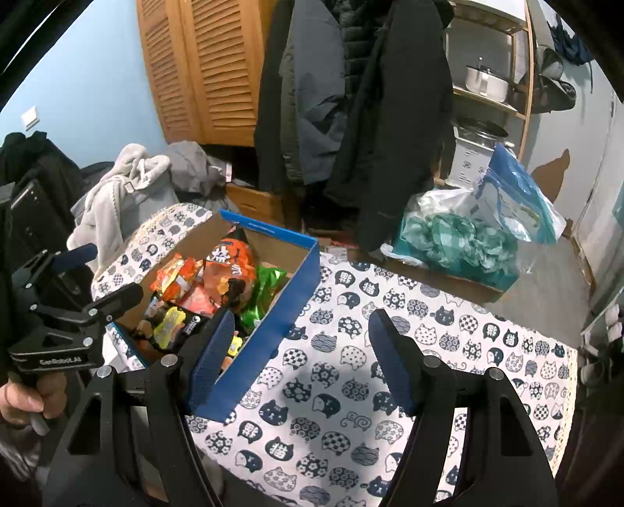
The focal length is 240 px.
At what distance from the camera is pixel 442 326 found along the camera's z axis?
357 mm

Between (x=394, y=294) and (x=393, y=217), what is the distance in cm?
18.5

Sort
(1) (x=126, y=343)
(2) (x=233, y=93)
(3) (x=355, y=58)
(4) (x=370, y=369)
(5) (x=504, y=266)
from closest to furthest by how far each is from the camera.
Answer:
1. (1) (x=126, y=343)
2. (4) (x=370, y=369)
3. (5) (x=504, y=266)
4. (3) (x=355, y=58)
5. (2) (x=233, y=93)

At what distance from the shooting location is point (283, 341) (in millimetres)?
371

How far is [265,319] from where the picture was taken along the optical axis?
0.933 ft

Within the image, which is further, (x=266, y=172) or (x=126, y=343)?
(x=266, y=172)

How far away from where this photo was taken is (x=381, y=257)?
0.591 metres

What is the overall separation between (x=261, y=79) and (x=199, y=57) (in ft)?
1.158

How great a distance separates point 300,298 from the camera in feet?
1.249

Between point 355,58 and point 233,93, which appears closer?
point 355,58

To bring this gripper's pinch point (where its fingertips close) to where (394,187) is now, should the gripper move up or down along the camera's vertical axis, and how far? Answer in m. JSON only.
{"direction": "up", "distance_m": 0.174}

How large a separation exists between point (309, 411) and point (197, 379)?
0.918 ft

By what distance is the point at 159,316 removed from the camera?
0.292 meters

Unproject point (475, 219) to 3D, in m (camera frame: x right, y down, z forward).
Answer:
(0.448, -0.086, 0.502)

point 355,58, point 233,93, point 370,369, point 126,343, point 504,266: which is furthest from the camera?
point 233,93

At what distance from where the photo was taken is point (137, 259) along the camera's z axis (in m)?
0.534

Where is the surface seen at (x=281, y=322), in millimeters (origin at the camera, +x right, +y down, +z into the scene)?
(-29, 102, 341)

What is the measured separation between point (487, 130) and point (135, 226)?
1.142 metres

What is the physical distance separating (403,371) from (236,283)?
0.832 ft

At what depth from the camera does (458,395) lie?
0.201 ft

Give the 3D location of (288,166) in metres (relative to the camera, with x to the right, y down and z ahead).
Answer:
(-0.041, -0.254, 0.684)

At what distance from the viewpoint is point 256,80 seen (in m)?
0.602

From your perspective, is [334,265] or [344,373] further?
[334,265]

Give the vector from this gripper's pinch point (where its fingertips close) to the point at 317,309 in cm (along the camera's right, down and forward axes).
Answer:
(2.5, 6.1, 27.7)

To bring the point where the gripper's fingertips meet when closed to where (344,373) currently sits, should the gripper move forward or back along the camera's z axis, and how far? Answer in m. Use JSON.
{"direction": "forward", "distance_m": 0.194}

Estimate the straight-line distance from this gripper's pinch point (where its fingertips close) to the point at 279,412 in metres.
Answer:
0.239

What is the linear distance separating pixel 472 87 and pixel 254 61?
0.671 metres
